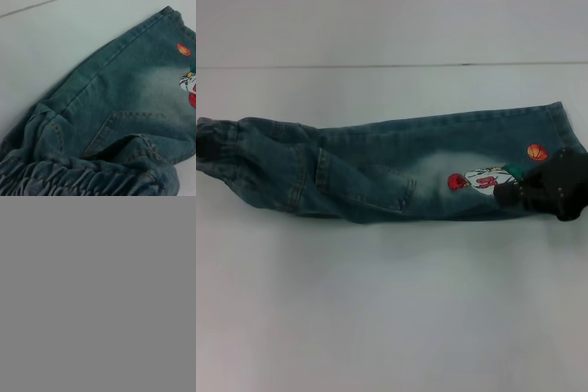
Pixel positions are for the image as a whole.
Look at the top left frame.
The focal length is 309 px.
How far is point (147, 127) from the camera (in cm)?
38.2
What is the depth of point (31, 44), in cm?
43.2
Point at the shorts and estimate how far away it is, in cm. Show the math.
Position in the image: (131, 120)
Edges: (52, 88), (177, 163)
Apparent span = √((177 - 52)² + (163 - 88)²) = 146 px
True span ≈ 17.6 cm
Distance = focal length × true span / apparent span = 309 × 17.6 / 146 = 37.2 cm
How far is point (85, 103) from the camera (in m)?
0.378
